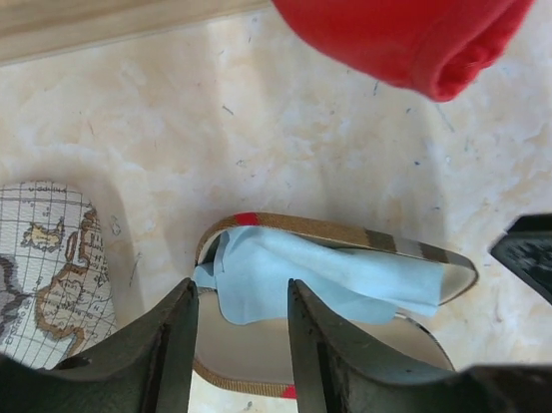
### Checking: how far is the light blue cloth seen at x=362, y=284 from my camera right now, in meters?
0.208 meters

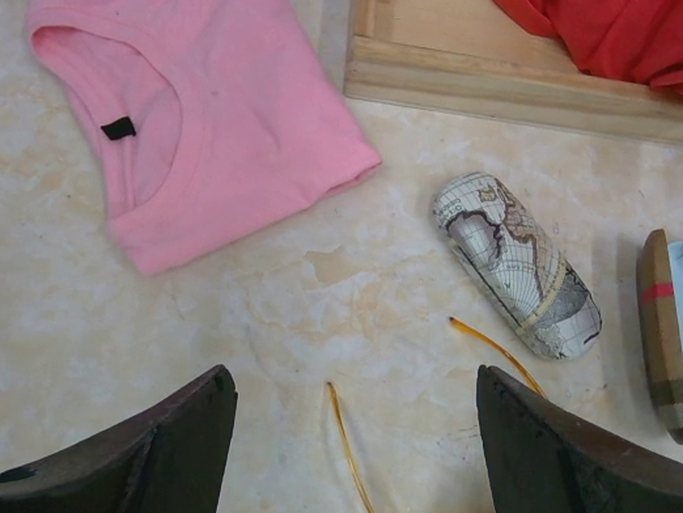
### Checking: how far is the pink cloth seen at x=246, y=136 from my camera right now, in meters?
0.369 meters

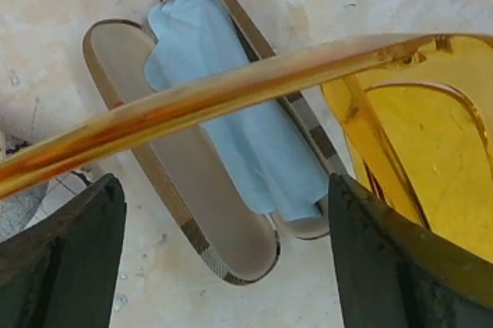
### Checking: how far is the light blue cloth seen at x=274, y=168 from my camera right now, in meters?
0.286 meters

